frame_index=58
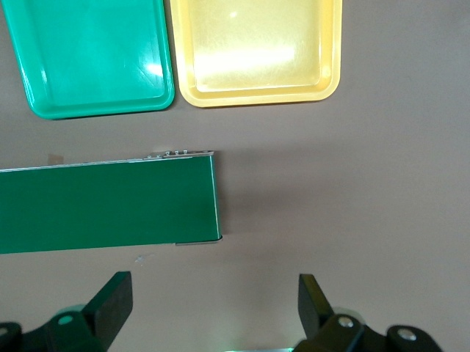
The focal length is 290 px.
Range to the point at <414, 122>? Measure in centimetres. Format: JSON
{"estimate_cm": 50.8}
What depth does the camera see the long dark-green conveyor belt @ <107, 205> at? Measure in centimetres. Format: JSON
{"estimate_cm": 47.9}
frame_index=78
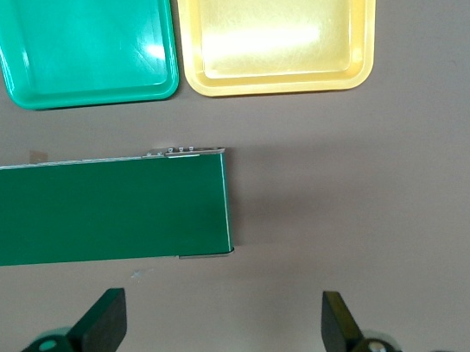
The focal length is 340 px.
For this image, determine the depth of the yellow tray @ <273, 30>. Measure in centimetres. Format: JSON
{"estimate_cm": 47.9}
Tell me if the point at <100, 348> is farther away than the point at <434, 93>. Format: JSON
{"estimate": false}
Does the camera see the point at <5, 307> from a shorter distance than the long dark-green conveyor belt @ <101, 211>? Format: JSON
{"estimate": false}
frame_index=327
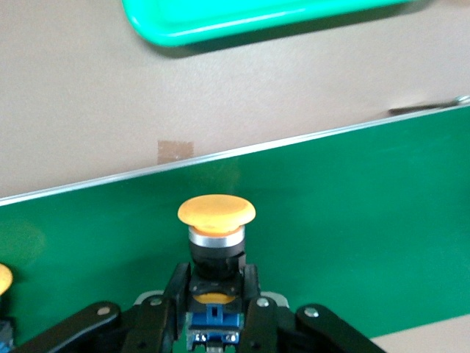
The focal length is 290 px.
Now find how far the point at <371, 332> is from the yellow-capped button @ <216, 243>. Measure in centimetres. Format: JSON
{"estimate_cm": 14.4}
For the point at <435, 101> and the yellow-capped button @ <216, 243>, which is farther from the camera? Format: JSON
{"estimate": "point at <435, 101>"}
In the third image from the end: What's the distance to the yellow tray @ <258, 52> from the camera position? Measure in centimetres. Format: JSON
{"estimate_cm": 48.0}
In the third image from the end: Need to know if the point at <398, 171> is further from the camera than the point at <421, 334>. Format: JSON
{"estimate": true}
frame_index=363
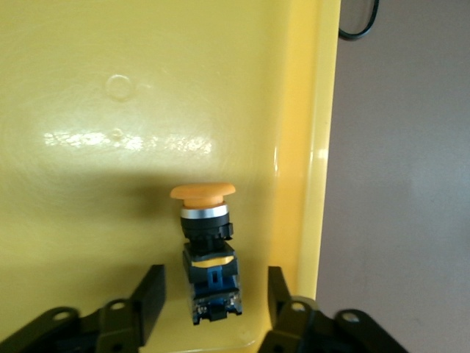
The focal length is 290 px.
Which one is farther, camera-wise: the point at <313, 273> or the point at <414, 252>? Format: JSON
{"estimate": "point at <414, 252>"}
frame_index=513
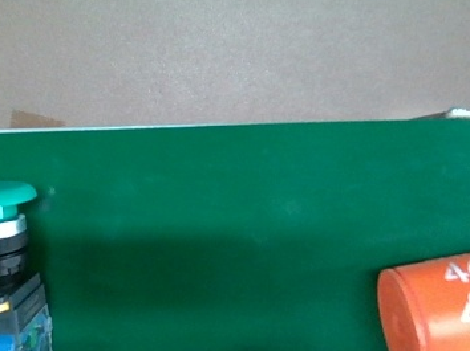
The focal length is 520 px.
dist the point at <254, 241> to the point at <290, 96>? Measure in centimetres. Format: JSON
{"estimate_cm": 10.1}
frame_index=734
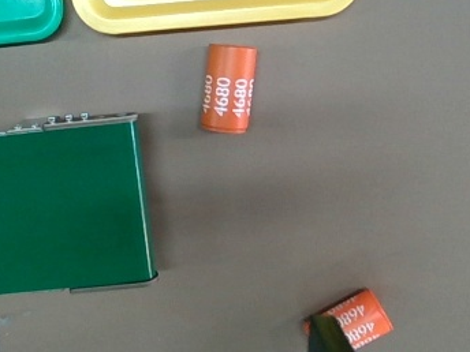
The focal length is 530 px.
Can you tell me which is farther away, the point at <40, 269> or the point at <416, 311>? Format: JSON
{"estimate": "point at <416, 311>"}
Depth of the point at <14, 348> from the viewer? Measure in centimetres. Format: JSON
{"estimate_cm": 58.0}
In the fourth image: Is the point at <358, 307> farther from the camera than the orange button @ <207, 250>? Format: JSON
{"estimate": true}
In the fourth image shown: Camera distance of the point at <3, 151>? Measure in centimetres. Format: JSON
{"estimate_cm": 15.9}
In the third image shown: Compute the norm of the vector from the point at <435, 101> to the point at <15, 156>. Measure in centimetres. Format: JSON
{"estimate_cm": 35.8}
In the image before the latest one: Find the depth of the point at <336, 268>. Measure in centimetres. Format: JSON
{"estimate_cm": 21.1}
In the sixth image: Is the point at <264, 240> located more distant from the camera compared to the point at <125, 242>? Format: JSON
{"estimate": true}
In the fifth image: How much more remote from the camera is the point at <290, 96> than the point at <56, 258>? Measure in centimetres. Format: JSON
{"estimate_cm": 7.5}
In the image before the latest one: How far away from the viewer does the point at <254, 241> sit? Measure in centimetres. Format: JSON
{"estimate_cm": 20.9}
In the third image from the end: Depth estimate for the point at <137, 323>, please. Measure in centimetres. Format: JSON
{"estimate_cm": 11.2}
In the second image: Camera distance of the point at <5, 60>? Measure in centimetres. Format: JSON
{"estimate_cm": 49.0}
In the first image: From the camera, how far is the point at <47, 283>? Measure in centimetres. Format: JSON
{"estimate_cm": 60.4}
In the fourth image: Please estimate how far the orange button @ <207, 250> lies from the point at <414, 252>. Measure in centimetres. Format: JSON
{"estimate_cm": 19.7}
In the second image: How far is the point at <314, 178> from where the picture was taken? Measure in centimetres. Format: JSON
{"estimate_cm": 53.2}
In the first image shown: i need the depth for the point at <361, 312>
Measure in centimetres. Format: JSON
{"estimate_cm": 61.5}
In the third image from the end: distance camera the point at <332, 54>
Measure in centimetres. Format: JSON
{"estimate_cm": 18.4}
